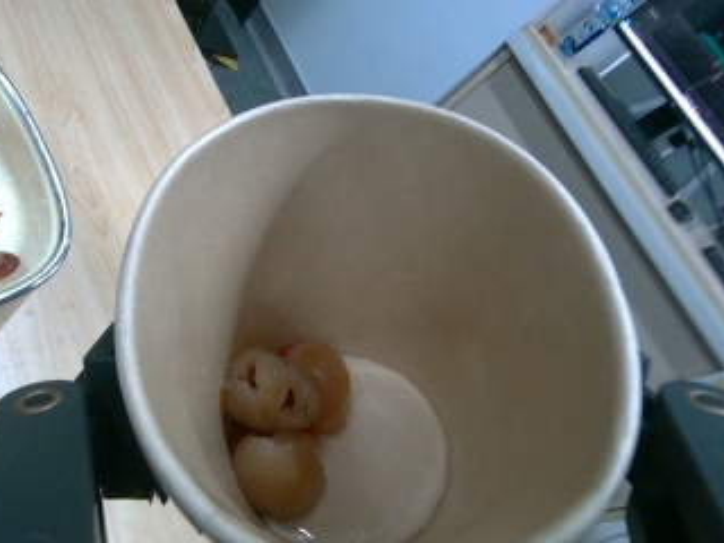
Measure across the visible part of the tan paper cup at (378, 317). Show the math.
True size ≈ 7.4 cm
Edges: (116, 317), (630, 317)
Size in pixels = 630 - 116 = 514 px
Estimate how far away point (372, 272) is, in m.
0.13
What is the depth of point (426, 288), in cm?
12.6
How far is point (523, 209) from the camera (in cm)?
8.7
